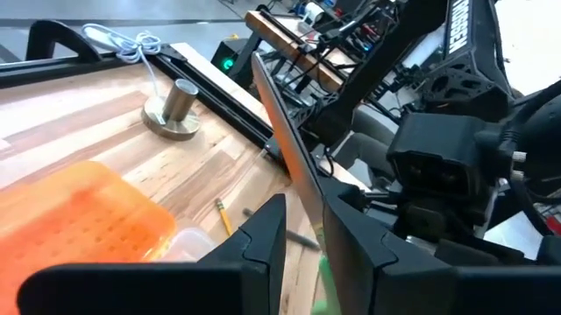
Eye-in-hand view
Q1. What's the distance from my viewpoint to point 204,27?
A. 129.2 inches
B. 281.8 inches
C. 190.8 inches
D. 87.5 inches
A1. A.

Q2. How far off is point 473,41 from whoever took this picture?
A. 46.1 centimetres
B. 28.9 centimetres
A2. B.

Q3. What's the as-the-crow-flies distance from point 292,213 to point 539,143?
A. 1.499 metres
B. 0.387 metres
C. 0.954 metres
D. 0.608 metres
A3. B.

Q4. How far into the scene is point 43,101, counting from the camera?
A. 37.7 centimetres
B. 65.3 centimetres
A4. A.

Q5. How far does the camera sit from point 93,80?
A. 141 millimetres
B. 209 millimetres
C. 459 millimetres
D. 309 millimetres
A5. C.

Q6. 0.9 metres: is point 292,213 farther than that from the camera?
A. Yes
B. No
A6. B.

